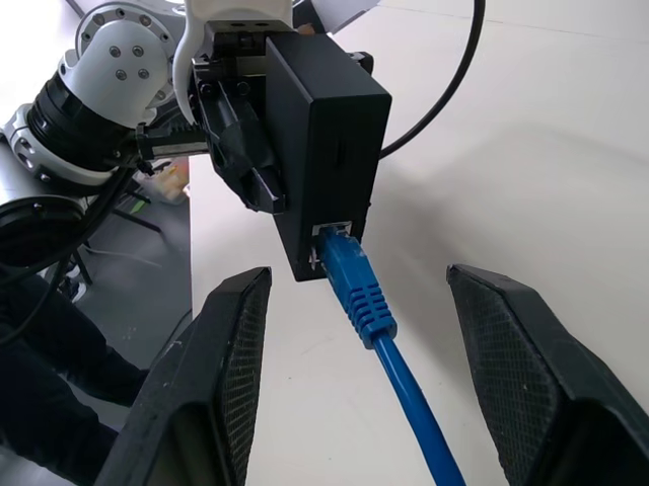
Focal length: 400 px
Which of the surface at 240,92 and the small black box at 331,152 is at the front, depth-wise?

small black box at 331,152

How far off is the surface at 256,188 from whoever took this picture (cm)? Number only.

13

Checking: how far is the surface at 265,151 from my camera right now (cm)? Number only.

13

